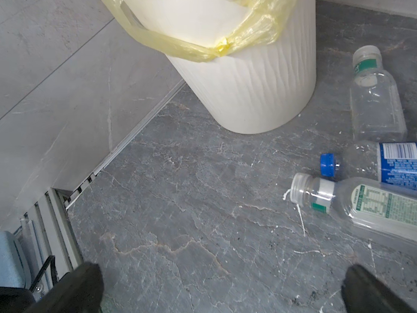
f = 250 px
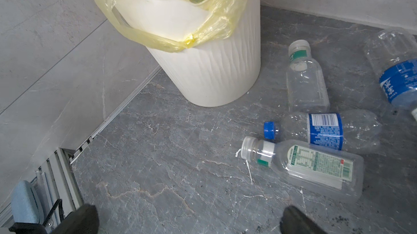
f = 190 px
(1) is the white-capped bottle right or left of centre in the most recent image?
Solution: right
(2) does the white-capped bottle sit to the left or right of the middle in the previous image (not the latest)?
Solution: right
